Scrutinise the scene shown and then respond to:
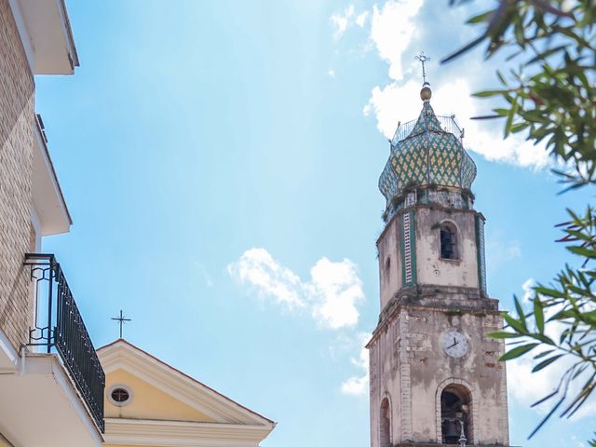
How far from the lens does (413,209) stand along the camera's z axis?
112 feet

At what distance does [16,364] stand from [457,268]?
90.8 ft

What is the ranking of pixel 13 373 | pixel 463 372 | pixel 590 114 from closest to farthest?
pixel 590 114 → pixel 13 373 → pixel 463 372

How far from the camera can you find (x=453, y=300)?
33.1 m

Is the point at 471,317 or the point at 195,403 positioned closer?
the point at 195,403

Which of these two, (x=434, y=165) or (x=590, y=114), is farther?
(x=434, y=165)

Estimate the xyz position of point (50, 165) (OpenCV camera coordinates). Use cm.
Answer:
(-206, -48, 935)

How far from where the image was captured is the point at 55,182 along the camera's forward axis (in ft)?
31.7

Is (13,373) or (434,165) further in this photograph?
(434,165)

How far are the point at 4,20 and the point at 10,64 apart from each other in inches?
12.9

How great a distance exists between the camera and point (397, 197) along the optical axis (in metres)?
35.3

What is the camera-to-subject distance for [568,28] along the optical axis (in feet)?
8.82

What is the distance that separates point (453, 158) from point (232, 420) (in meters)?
21.4

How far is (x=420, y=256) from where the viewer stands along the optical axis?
33.7m

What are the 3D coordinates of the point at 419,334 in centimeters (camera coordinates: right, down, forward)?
(350, 321, 3238)

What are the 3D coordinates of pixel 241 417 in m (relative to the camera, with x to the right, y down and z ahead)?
(-0.77, 2.64, 15.30)

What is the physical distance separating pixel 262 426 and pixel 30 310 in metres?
7.58

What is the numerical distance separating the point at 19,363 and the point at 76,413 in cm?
136

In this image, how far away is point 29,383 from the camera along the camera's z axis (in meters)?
7.35

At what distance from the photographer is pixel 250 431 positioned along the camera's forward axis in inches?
597

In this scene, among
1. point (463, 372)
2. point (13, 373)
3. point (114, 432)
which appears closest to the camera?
point (13, 373)

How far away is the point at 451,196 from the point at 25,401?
1098 inches

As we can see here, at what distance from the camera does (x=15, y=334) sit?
7152 mm
